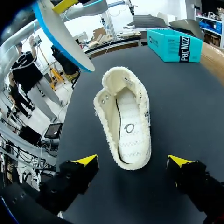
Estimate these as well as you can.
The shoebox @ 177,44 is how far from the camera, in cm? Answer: 29.0 centimetres
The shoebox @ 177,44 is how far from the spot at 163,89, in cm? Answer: 26.9 centimetres
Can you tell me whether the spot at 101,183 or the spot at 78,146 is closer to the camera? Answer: the spot at 101,183
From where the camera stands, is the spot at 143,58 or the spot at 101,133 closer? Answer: the spot at 101,133
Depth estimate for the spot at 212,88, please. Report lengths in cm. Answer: 21.4 centimetres
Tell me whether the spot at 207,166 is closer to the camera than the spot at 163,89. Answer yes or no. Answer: yes
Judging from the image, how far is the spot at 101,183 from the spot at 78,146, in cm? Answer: 11.9 centimetres
